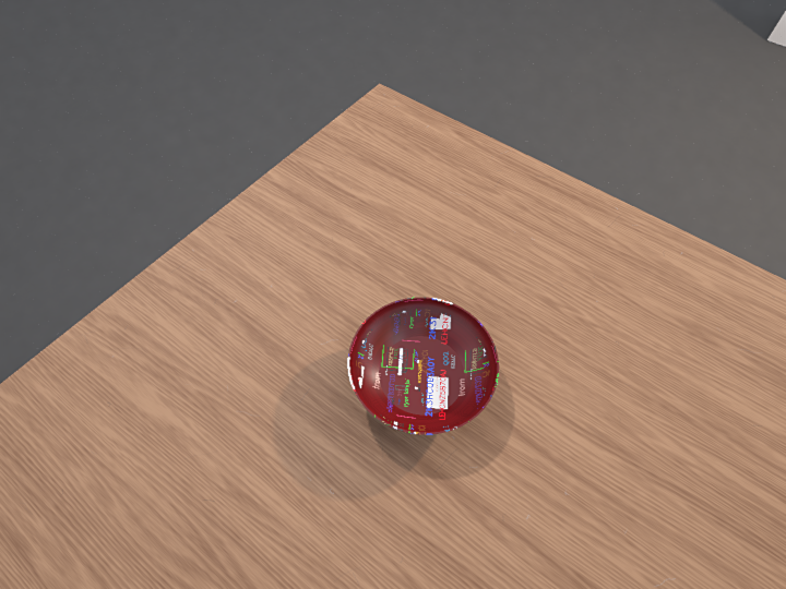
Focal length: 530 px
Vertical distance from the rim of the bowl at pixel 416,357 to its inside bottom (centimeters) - 2.1 centimetres
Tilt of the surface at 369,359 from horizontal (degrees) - 39°
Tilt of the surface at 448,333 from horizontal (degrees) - 38°
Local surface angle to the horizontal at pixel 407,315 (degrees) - 45°
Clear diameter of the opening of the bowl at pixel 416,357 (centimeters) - 10.0 centimetres
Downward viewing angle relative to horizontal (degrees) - 57°
